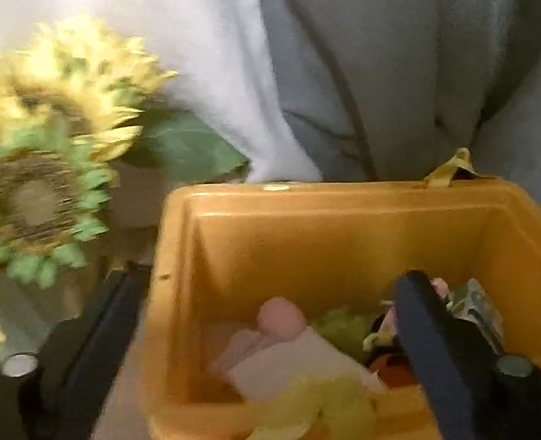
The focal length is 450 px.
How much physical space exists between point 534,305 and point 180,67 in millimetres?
331

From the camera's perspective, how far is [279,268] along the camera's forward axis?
13.93 inches

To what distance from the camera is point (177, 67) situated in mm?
325

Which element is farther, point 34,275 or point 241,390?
point 241,390

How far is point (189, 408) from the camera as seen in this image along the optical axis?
182 mm

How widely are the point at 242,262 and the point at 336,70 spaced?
183mm

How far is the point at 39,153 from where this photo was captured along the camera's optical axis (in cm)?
18.3

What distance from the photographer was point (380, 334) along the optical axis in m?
0.309

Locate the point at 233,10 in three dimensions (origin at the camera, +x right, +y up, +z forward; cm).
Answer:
(-3.0, 16.8, 33.2)

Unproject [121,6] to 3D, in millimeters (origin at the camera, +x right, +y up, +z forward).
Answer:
(-113, 157, 294)

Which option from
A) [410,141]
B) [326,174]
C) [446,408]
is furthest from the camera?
[326,174]

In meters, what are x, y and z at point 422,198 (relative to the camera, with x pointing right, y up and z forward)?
(0.119, 0.015, 0.336)

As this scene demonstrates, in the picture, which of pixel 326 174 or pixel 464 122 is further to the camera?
pixel 326 174

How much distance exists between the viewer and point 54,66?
0.756 ft

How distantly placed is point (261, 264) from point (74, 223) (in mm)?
187

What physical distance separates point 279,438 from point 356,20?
288 mm

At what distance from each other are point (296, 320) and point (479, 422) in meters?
0.284

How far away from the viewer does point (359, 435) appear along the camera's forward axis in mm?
180

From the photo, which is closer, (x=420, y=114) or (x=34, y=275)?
(x=34, y=275)

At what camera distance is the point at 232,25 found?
325 mm

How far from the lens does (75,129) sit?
235 millimetres

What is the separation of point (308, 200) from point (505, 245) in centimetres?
17.4

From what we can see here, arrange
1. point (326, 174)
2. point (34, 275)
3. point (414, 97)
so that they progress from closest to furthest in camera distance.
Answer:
point (34, 275) < point (414, 97) < point (326, 174)
